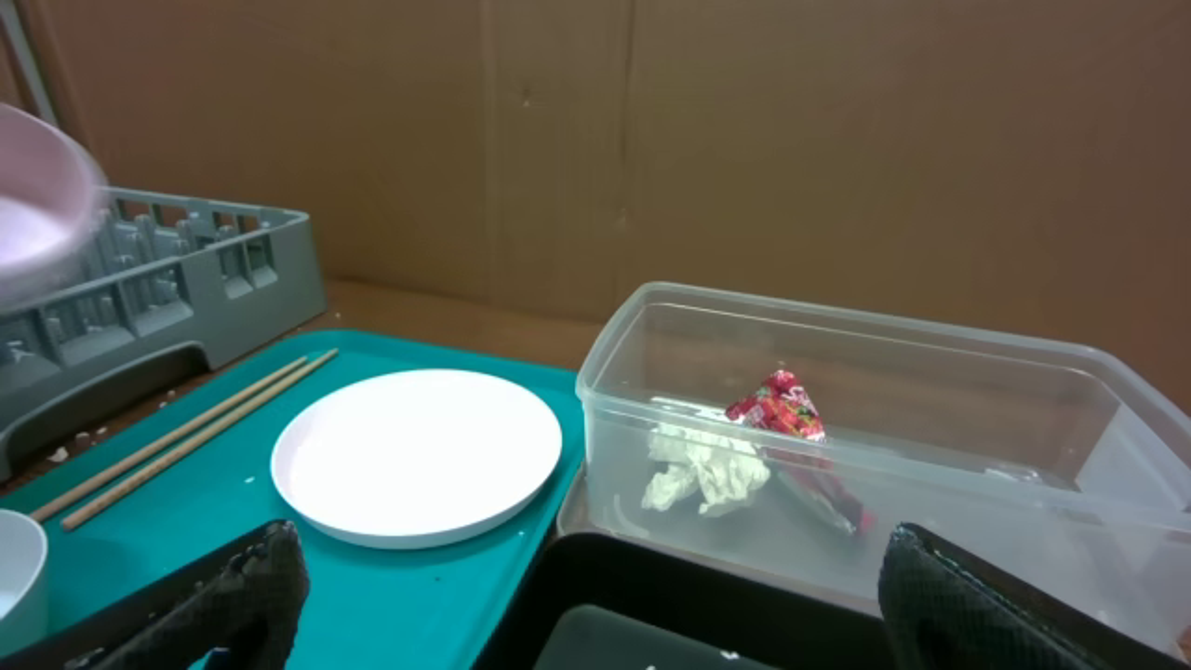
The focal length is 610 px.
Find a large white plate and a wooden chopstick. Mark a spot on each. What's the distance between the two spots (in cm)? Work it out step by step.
Large white plate: at (419, 455), depth: about 41.5 cm
Wooden chopstick: at (200, 438), depth: about 41.4 cm
Gap across the image: about 15.3 cm
Depth gap = 41.5 - 41.4 = 0.1 cm
Distance = sqrt(gap across the image^2 + depth gap^2) = sqrt(15.3^2 + 0.1^2) = 15.3 cm
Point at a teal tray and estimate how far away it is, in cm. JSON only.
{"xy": [402, 611], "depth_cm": 30.4}
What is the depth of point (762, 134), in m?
0.54
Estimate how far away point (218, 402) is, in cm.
45.9
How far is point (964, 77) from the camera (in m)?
0.47
